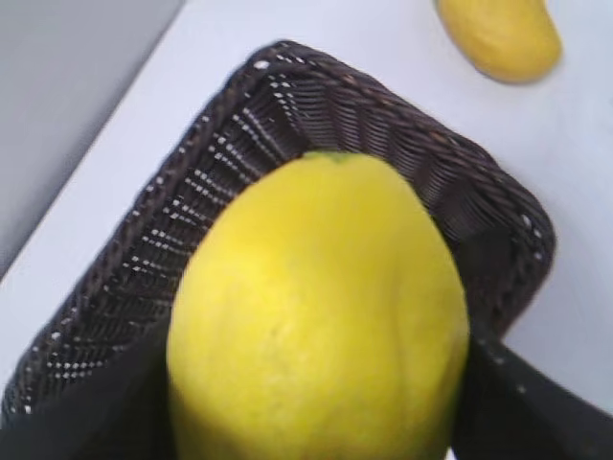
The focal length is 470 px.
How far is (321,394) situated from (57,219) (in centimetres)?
42.6

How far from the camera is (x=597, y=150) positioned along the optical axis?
32.4 centimetres

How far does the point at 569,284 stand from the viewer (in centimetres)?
30.8

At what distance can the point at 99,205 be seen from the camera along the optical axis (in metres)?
0.425

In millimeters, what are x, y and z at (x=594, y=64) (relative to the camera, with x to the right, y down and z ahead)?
(203, -108, 338)

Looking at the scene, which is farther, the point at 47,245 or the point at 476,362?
the point at 47,245

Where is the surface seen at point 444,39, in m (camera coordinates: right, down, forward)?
(0.107, -0.139, 0.372)

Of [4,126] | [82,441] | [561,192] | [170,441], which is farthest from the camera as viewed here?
[4,126]

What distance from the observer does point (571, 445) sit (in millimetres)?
70

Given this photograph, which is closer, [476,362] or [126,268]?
[476,362]

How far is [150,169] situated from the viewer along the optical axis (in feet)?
1.376

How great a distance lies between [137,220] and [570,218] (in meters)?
0.296

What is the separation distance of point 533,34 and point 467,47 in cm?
4.4

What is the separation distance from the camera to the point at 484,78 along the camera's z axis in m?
0.357

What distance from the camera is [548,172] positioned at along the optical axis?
0.329m

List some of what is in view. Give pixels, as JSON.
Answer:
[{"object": "black basket", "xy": [240, 125]}, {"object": "yellow lemon", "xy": [320, 315]}]

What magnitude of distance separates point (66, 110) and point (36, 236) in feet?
0.387

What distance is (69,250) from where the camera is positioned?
1.382ft
